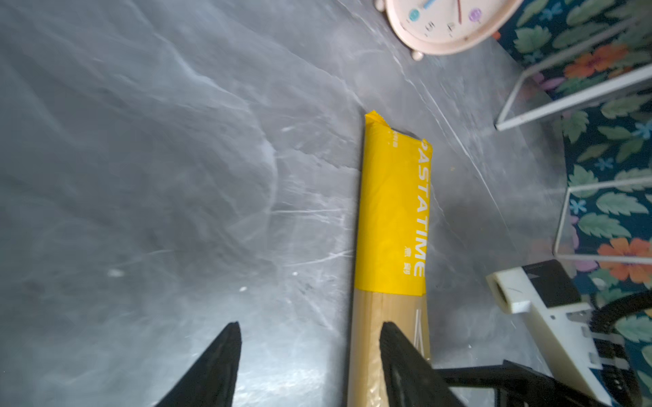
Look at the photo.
(1) What forward advance puts the fingertips level with the outer yellow packet at (395,190)?
Solution: 0.128 m forward.
(2) is the outer yellow packet at (395,190) more right than the gripper fingers
(yes/no)
Solution: Yes
